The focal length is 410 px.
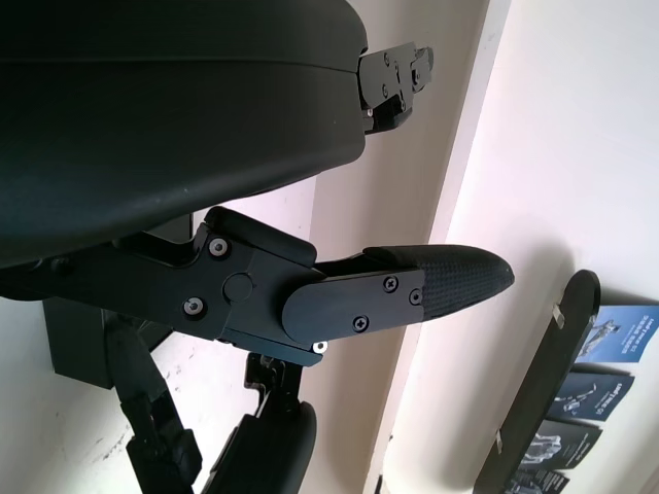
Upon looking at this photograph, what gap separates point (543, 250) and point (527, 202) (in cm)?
7.9

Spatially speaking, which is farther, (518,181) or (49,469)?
(518,181)

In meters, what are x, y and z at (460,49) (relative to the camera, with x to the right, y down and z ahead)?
(0.166, -0.241, 0.497)

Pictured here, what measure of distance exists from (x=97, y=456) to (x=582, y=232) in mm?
609

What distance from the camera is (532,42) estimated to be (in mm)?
487

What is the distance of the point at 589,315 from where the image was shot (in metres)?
0.542

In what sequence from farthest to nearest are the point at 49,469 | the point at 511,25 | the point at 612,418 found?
the point at 612,418 > the point at 511,25 > the point at 49,469

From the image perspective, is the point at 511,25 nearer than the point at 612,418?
Yes

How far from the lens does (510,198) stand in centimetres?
56.2

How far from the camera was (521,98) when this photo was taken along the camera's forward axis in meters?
0.512

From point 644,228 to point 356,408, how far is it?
54.4 centimetres

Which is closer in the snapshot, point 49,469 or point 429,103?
point 49,469

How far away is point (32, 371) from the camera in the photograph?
184mm

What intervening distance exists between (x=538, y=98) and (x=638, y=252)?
26.4 cm

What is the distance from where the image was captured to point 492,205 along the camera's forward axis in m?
0.570

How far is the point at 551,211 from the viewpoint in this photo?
0.560 m

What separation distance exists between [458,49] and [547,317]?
0.416 metres

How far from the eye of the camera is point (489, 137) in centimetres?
53.5

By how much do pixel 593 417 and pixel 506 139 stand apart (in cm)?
45.7

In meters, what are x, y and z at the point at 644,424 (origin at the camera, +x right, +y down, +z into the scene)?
(0.525, 0.299, 0.664)

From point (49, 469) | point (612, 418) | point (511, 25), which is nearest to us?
point (49, 469)

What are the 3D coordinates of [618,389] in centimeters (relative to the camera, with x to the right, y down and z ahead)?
(44.2, 22.0, 60.7)

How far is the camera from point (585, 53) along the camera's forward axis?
0.483m
